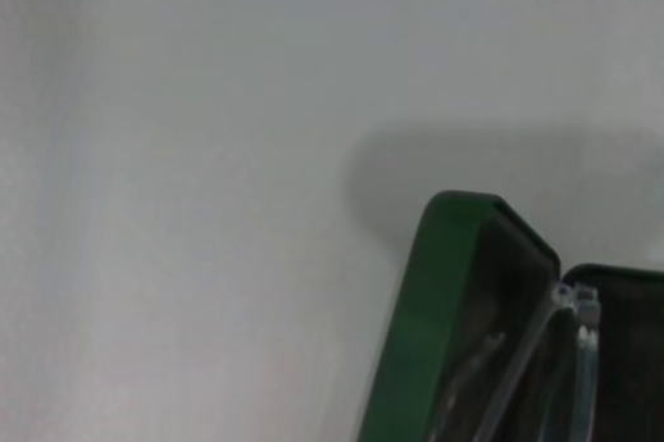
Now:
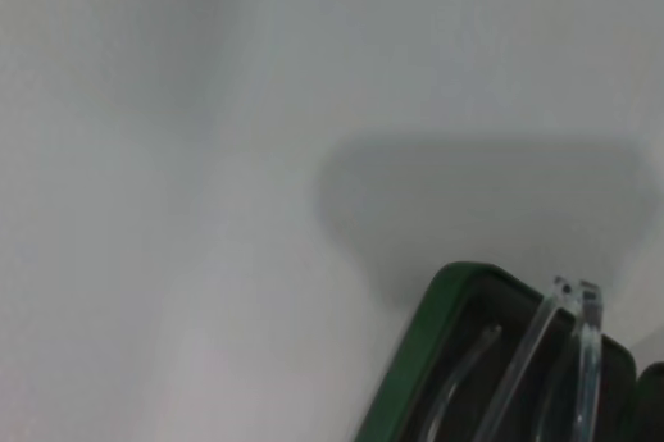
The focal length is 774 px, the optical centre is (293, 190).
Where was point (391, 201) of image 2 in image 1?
[274, 145]
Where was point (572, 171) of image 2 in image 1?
[451, 82]
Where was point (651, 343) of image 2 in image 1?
[564, 234]
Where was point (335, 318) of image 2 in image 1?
[238, 267]
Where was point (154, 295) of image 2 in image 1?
[52, 277]
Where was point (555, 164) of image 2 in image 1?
[433, 79]
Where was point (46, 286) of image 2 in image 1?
out of view
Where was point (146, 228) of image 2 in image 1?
[32, 215]
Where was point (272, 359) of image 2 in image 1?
[182, 317]
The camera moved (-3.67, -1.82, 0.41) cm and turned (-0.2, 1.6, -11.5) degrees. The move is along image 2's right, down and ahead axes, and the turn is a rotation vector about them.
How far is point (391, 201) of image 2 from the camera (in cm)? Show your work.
Match in image 1: (274, 145)
Lens distortion: small
Corrected for the turn = (274, 145) rotated by (0.2, -1.6, 11.5) degrees = (262, 137)
Disparity in x = 262 − 391 = -129 px
Pixels from centre = 262 − 293 = -31 px
Depth = (focal length × move right − pixels from centre × move ahead) / disparity = (774 × (-3.67) − (-31) × 0.41) / (-129) = (-2840.58 − (-12.71)) / (-129) = -2827.87 / (-129) = 21.9 cm
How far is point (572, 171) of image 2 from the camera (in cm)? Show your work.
Match in image 1: (451, 82)
Lens distortion: small
Corrected for the turn = (451, 82) rotated by (0.2, -1.6, 11.5) degrees = (447, 111)
Disparity in x = 447 − 572 = -125 px
Pixels from centre = 447 − 293 = 154 px
Depth = (focal length × move right − pixels from centre × move ahead) / disparity = (774 × (-3.67) − 154 × 0.41) / (-125) = (-2840.58 − 63.14) / (-125) = -2903.72 / (-125) = 23.2 cm
